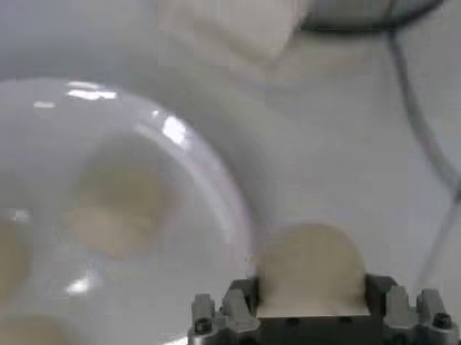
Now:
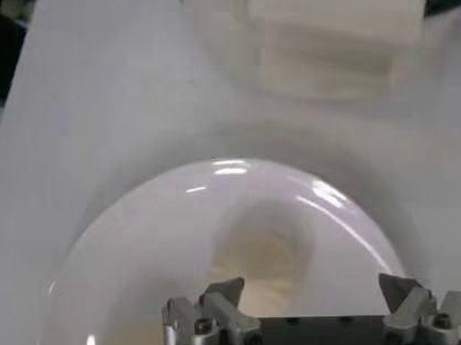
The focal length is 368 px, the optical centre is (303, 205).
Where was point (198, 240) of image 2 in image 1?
[68, 156]
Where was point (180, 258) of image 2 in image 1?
[43, 167]
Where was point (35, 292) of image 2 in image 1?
out of view
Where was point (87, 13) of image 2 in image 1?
out of view
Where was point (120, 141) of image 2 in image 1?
[16, 30]
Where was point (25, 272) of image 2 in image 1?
out of view
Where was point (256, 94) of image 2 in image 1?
[176, 41]
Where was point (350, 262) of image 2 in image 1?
[207, 223]
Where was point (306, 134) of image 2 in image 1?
[210, 97]
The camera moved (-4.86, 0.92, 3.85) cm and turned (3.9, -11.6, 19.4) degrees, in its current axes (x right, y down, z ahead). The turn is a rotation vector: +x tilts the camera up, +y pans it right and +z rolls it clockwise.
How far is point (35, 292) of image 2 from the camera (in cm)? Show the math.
In image 1: out of view, so can't triangulate
Depth by eye ≈ 31.6 cm
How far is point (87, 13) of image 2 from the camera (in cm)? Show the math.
In image 1: out of view, so can't triangulate
Depth by eye ≈ 35.3 cm
